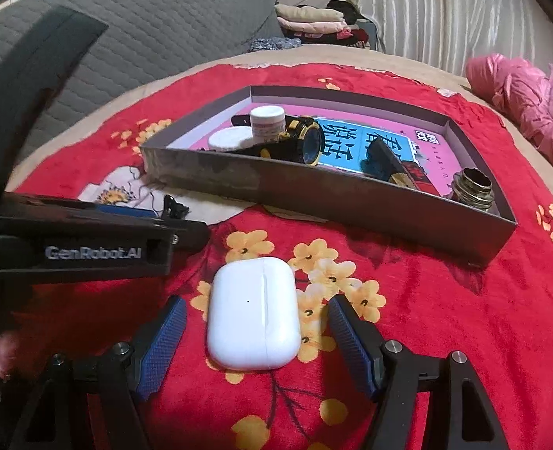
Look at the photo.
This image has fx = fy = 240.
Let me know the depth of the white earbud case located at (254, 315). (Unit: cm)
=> roughly 10.1 cm
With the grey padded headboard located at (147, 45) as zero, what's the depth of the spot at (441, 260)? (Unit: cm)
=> roughly -46.7 cm
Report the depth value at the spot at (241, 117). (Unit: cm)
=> roughly 25.2 cm
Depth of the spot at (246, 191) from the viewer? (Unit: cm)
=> roughly 17.0 cm
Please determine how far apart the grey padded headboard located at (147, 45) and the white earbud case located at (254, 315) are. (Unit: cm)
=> roughly 96.2 cm
